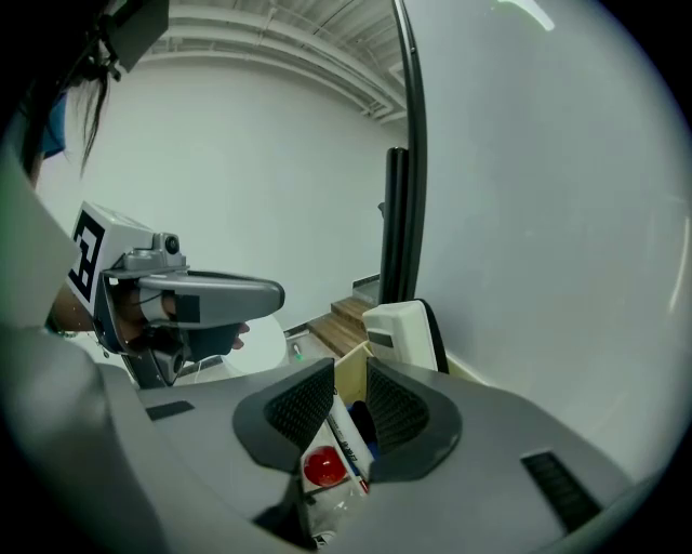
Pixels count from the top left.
How far does the camera sit from the spot at pixel (386, 143) in metres? Reply in plain English. -> Roughly 1.92 meters from the viewpoint.
Compared with the spot at pixel (307, 285), is the spot at pixel (369, 280) closer to the camera? (Y/N) -> N
please estimate depth for the spot at pixel (360, 188)
Give it in metres. Reply in plain English. -> It's about 1.83 meters away.
Depth to the spot at pixel (482, 256), please. Give it in metres. Reply in plain English. -> I'd estimate 0.08 meters.
In the actual world, the spot at pixel (386, 143) is how far from the spot at pixel (311, 157) in metres? Reply in plain English. -> Just about 1.31 meters.
Less than 0.68 meters from the camera: is that where the spot at pixel (264, 269) is? (Y/N) -> N
What's the camera's distance to the spot at pixel (311, 157) in metres? Reply in plain English. -> Roughly 1.36 meters.
